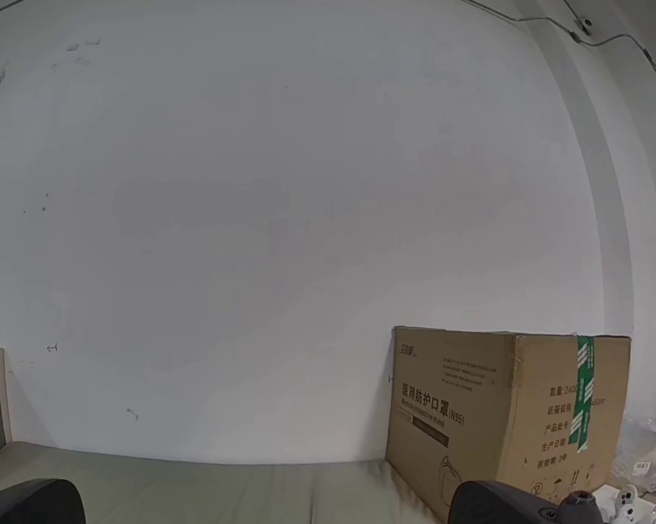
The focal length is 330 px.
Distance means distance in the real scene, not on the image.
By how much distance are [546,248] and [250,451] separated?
1.552 m

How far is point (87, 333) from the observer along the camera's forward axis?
90.5cm

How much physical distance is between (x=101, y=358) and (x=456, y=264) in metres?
1.362

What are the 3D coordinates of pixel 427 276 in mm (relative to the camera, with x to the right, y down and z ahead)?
(376, 46, 1206)

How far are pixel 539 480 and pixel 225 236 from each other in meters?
1.149

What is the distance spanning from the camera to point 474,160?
1.349 m

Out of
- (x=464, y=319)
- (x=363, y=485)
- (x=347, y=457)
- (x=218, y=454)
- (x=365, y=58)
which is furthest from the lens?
(x=365, y=58)

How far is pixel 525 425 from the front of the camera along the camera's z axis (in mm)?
547

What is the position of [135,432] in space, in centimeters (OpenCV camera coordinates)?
(-65.8, 57.6, 87.8)

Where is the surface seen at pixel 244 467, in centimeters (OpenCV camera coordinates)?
(-26.1, 67.5, 90.0)

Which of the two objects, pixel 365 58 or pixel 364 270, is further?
pixel 365 58

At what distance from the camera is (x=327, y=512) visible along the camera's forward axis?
669 millimetres

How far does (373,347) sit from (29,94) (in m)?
1.938

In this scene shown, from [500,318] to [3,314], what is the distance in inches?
79.98

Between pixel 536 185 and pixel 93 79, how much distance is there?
2.084m

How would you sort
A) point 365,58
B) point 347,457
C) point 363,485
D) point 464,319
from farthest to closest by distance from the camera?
1. point 365,58
2. point 464,319
3. point 347,457
4. point 363,485

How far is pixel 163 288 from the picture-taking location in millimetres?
995

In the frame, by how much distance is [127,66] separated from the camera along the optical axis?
3.673 feet

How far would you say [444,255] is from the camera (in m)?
1.235

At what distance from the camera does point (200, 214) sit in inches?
41.99

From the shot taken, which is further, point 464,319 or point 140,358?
point 464,319

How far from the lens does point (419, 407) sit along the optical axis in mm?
908
